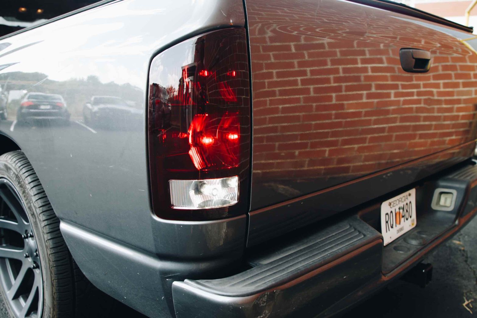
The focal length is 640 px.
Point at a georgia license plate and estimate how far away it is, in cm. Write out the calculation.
Pixel: (398, 216)
Opposite edges: (384, 245), (411, 189)
Apparent size = √((411 - 384)² + (245 - 189)²) = 62 px
Actual size ≈ 23.0 cm
Depth = focal length · actual size / apparent size = 640 · 23.0 / 62 = 237.4 cm
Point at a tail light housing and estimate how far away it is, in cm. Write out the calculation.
Pixel: (201, 128)
Opposite edges: (195, 219), (206, 33)
Apparent size = √((206 - 195)² + (219 - 33)²) = 186 px
Actual size ≈ 49.5 cm
Depth = focal length · actual size / apparent size = 640 · 49.5 / 186 = 170.3 cm
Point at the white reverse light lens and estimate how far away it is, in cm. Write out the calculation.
Pixel: (204, 192)
Opposite edges: (171, 195), (238, 191)
Apparent size = √((238 - 171)² + (195 - 191)²) = 67 px
Actual size ≈ 18.1 cm
Depth = focal length · actual size / apparent size = 640 · 18.1 / 67 = 172.9 cm
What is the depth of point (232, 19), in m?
1.692
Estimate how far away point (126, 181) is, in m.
1.778
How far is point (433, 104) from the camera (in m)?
2.349
